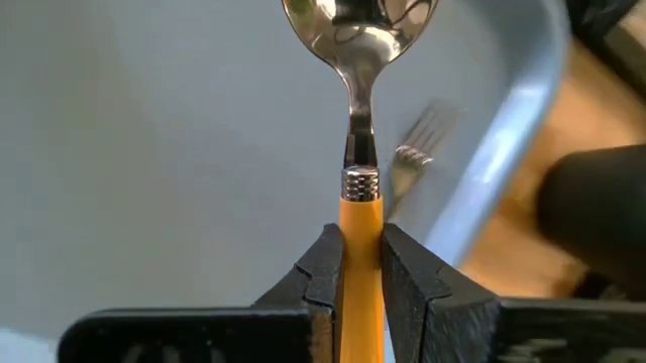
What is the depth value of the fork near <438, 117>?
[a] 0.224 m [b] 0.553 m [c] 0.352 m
a
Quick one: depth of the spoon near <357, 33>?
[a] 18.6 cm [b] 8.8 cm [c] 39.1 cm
b
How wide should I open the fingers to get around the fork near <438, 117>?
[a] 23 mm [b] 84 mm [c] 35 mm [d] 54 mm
a
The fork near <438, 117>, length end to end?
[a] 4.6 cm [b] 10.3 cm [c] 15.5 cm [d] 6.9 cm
d
